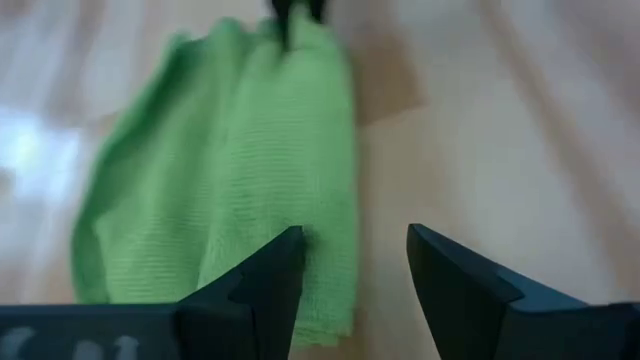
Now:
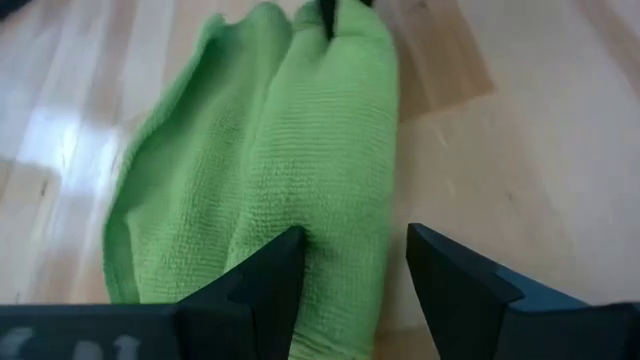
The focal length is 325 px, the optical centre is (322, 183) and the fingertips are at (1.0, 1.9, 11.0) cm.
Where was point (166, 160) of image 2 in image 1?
[136, 164]
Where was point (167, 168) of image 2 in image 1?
[137, 171]
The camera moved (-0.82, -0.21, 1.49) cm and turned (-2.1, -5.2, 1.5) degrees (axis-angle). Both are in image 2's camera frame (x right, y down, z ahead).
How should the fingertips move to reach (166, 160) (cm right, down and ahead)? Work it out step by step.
Match in image 1: (136, 164)
Lens distortion: small
Without the rotation = (136, 164) rotated by (2.1, 5.2, -1.5) degrees = (172, 157)
Shift in x = 172 − 166 = 6 px, too small to triangulate
Depth ≈ 15.0 cm
Right of the camera = (x − centre x) × depth / focal length = (166 − 322) × 15.0 / 325 = -7.2 cm
Down from the camera = (y − centre y) × depth / focal length = (160 − 183) × 15.0 / 325 = -1.1 cm
Offset = (right, down, depth) − fingertips = (-7.2, -1.1, 15.0) − (1.0, 1.9, 11.0) = (-8.2, -3.0, 4.0) cm
Is that point where the fingertips would close? no
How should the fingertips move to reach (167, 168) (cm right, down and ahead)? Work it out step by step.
Match in image 1: (137, 171)
Lens distortion: small
Without the rotation = (137, 171) rotated by (2.1, 5.2, -1.5) degrees = (174, 164)
Shift in x = 174 − 167 = 7 px, too small to triangulate
Depth ≈ 14.8 cm
Right of the camera = (x − centre x) × depth / focal length = (167 − 322) × 14.8 / 325 = -7.1 cm
Down from the camera = (y − centre y) × depth / focal length = (168 − 183) × 14.8 / 325 = -0.7 cm
Offset = (right, down, depth) − fingertips = (-7.1, -0.7, 14.8) − (1.0, 1.9, 11.0) = (-8.1, -2.6, 3.8) cm
Is that point where the fingertips would close? no
